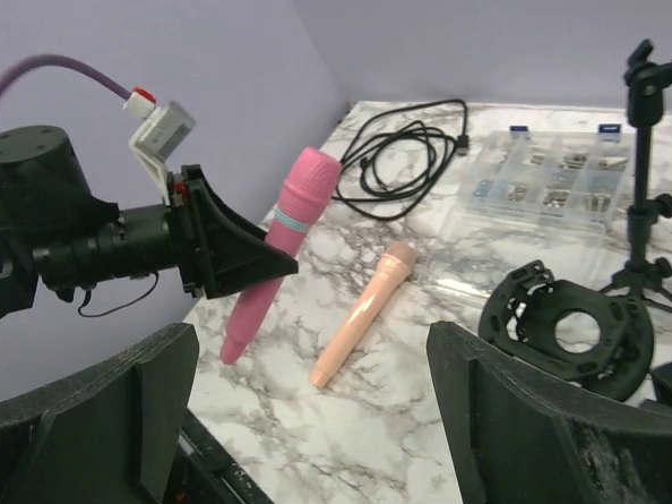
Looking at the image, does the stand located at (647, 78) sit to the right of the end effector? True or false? True
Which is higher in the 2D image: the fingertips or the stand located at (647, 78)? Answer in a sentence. The stand located at (647, 78) is higher in the 2D image.
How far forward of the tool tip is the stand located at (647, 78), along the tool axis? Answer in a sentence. Along the tool axis, the stand located at (647, 78) sits beyond the tool tip by 18.7 cm.
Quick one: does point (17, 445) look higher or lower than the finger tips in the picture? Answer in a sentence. In the picture, point (17, 445) appears lower than the finger tips.
